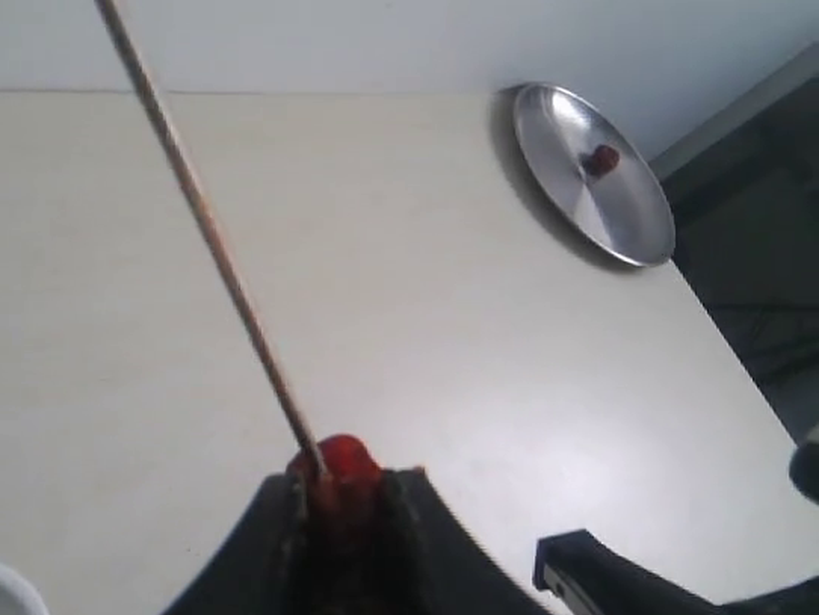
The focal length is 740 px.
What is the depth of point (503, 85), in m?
0.651
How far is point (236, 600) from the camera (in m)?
0.080
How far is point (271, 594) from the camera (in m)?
0.082
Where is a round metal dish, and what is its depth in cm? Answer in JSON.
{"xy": [621, 212], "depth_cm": 67.9}
